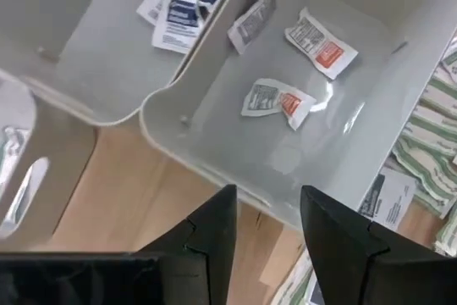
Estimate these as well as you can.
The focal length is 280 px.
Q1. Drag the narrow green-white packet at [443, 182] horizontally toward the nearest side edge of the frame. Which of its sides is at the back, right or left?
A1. Left.

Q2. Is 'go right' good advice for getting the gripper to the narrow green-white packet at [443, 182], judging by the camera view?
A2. Yes.

